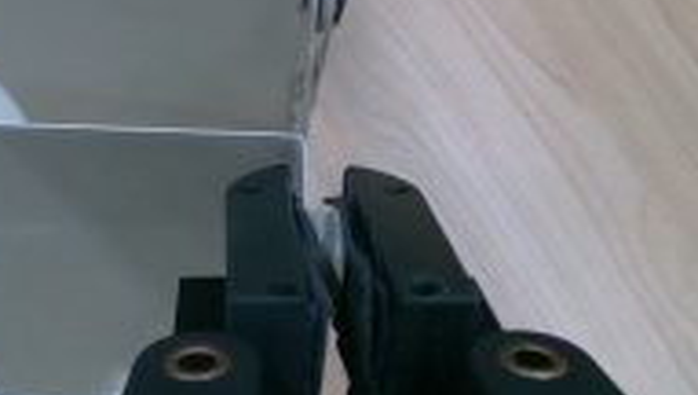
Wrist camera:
I want to know how far the spot at (604,239) is from the camera. Answer in meters. Number only.

0.288

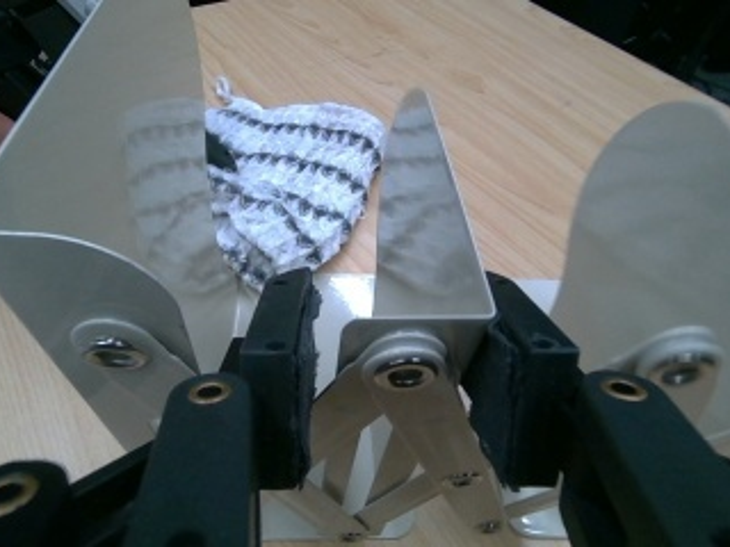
I want to know how far the spot at (252,62) is from the camera. Answer in meters. Number only.

0.417

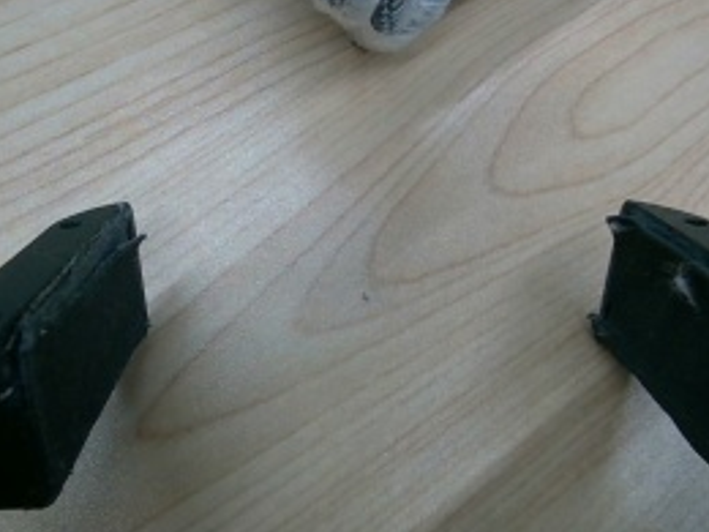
I want to know how far the spot at (694,380) is from the camera. Answer in meters. Number only.

0.078

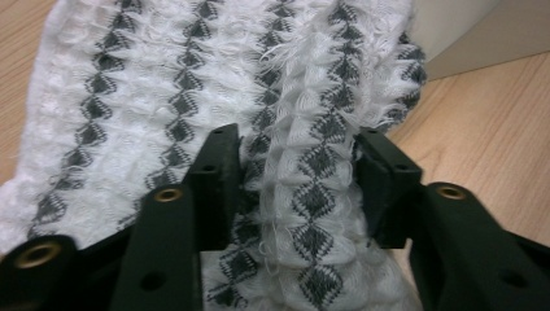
I want to know how far the spot at (496,156) is from the camera. Answer in meters. Number only.

0.116

